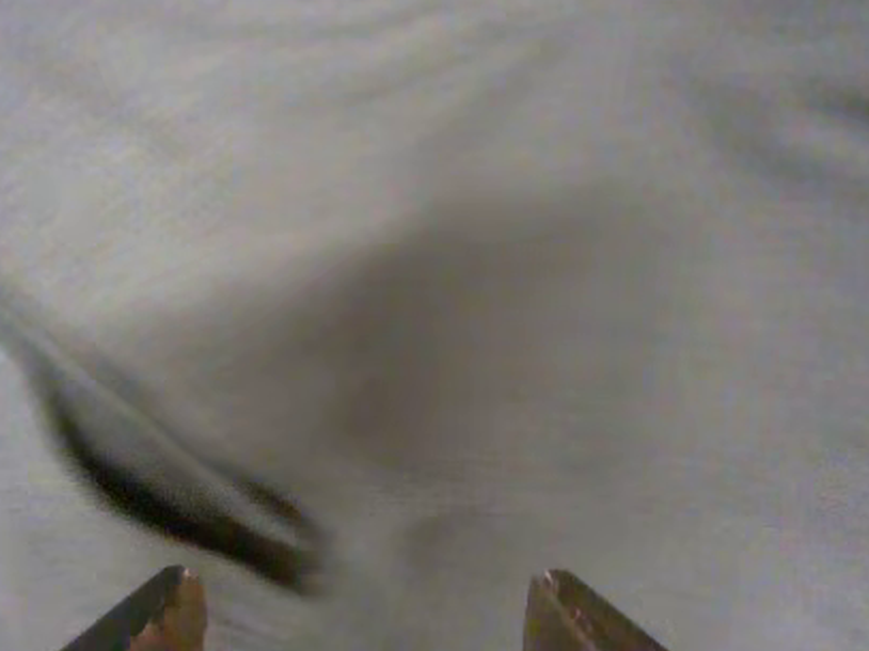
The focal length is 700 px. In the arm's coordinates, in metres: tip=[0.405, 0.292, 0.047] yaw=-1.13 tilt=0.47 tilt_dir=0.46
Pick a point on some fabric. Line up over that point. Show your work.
Fabric: pixel (556, 248)
Where the gripper would land: (365, 527)
Error right in the picture ≈ 0.040 m
Error up in the picture ≈ 0.059 m
Picture right, in the arm's axes = (cos(yaw), sin(yaw)) = (cos(-1.13), sin(-1.13)) = (0.427, -0.904)
Picture up, in the arm's axes = (-sin(yaw), cos(yaw)) = (0.904, 0.427)
Move = error right · picture right + error up · picture up = 0.040 · (0.427, -0.904) + 0.059 · (0.904, 0.427) = (0.070, -0.011) m
Target = tip + move = (0.405, 0.292) + (0.070, -0.011) = (0.475, 0.281) m
Distance to move = √(0.070² + (-0.011)²) = 0.071 m
Already lined up (within 0.02 m)? 0.071 ≥ 0.02, so no
